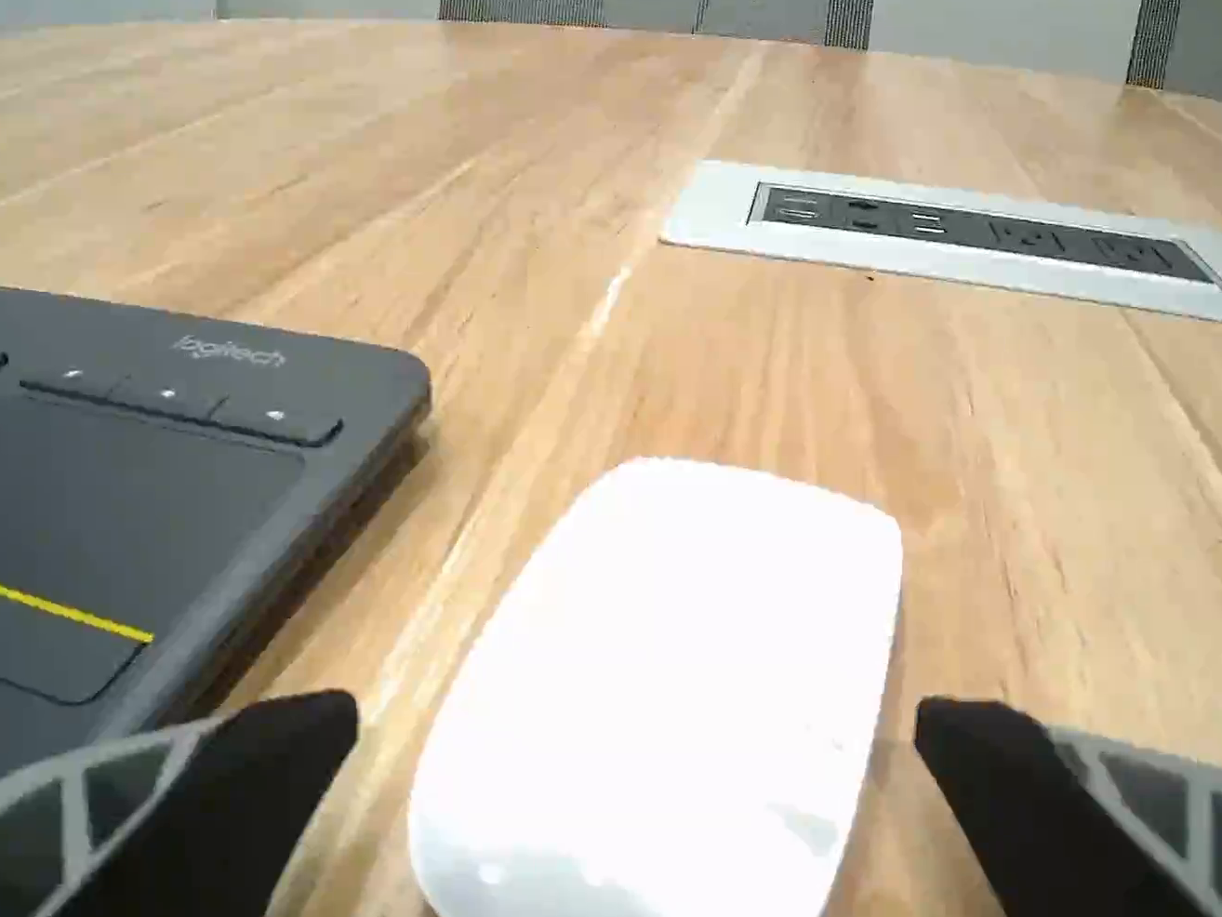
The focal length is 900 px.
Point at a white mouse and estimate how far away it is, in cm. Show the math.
Position in the image: (642, 764)
Opposite edges: (462, 667), (859, 793)
Apparent size = √((859 − 462)² + (793 − 667)²) = 417 px
True size ≈ 5.7 cm
Depth = focal length × true size ÷ apparent size = 900 × 5.7 ÷ 417 = 12.3 cm
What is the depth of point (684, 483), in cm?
17.6
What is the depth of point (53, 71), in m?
0.618
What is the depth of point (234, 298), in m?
0.271
